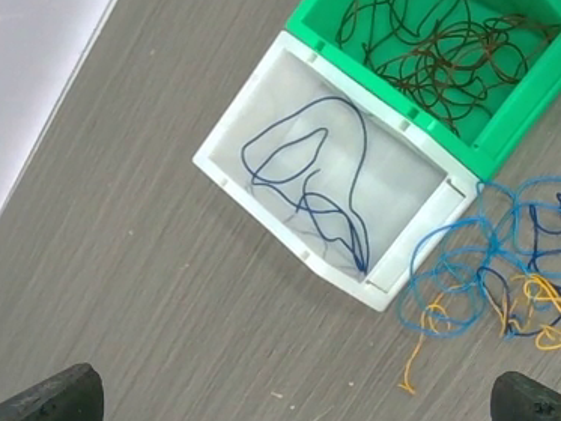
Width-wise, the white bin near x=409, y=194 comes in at 11.8 cm.
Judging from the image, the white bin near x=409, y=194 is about 17.6 cm long.
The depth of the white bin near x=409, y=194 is 51.4 cm.
